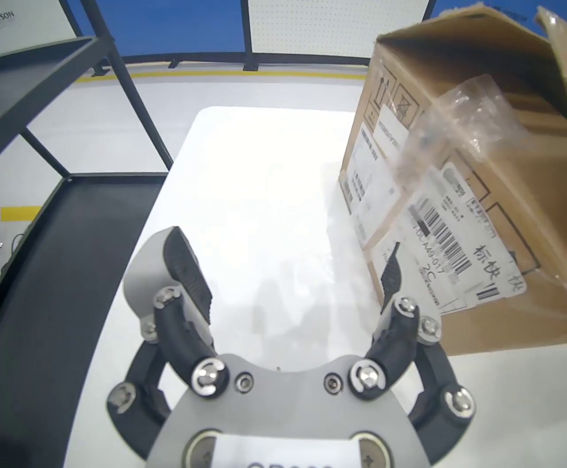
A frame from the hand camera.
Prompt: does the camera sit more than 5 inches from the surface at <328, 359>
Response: yep

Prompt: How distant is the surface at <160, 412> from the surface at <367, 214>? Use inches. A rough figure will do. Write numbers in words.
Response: nine inches

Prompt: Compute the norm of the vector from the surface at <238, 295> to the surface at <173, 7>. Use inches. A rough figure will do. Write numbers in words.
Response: ninety-eight inches

